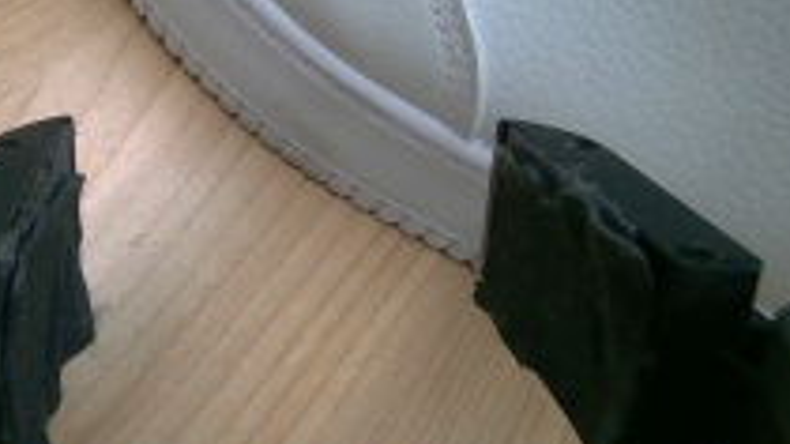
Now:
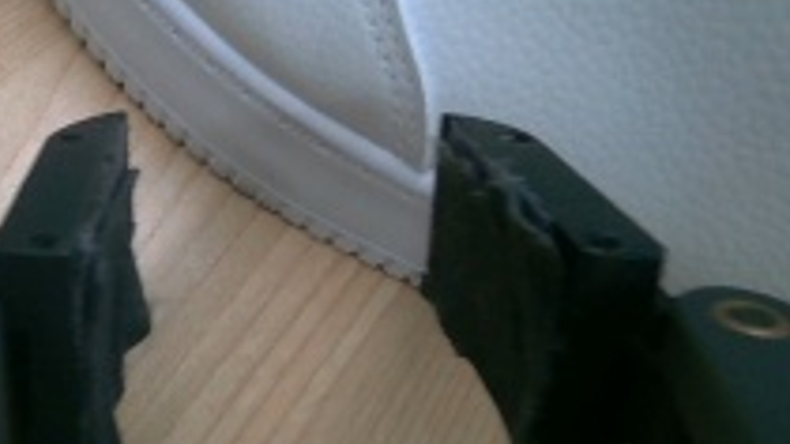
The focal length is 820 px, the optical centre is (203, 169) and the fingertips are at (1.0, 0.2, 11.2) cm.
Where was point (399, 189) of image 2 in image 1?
[446, 157]
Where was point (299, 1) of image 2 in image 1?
out of view
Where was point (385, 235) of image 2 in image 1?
[427, 204]
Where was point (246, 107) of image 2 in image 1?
[303, 78]
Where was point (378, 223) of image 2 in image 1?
[422, 192]
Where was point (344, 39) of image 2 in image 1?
[404, 12]
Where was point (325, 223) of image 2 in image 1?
[370, 193]
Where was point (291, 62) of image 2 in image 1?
[351, 33]
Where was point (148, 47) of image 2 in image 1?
[210, 20]
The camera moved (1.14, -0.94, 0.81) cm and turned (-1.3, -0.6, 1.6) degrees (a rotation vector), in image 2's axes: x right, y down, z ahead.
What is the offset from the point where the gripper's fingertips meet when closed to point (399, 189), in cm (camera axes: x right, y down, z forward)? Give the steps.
Same point in image 1: (446, 157)
Lens distortion: small
Corrected for the turn = (446, 157) rotated by (1.3, 0.6, -1.6) degrees = (455, 131)
Shift in y = 131 - 189 = -58 px
Pixels from centre = 131 - 169 = -38 px
Depth = (focal length * move down - pixels from centre * move ahead) / shift = (820 * (-0.94) - (-38) * 0.81) / (-58) = (-770.8 - (-30.78)) / (-58) = -740.02 / (-58) = 12.8 cm
Right of the camera = (x - centre x) * depth / focal length = (399 - 203) * 12.8 / 820 = 3.1 cm
Down from the camera = (y - centre y) * depth / focal length = (189 - 169) * 12.8 / 820 = 0.3 cm
Offset = (right, down, depth) - fingertips = (3.1, 0.3, 12.8) - (1.0, 0.2, 11.2) = (2.1, 0.1, 1.6) cm
Is that point where the fingertips would close? no
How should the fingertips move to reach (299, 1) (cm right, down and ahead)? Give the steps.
Same point in image 1: out of view, so can't triangulate
Estimated depth ≈ 12.0 cm
Right of the camera = (x - centre x) * depth / focal length = (299 - 203) * 12.0 / 820 = 1.4 cm
Down from the camera = (y - centre y) * depth / focal length = (1 - 169) * 12.0 / 820 = -2.5 cm
Offset = (right, down, depth) - fingertips = (1.4, -2.5, 12.0) - (1.0, 0.2, 11.2) = (0.4, -2.7, 0.8) cm
Is that point where the fingertips would close? no
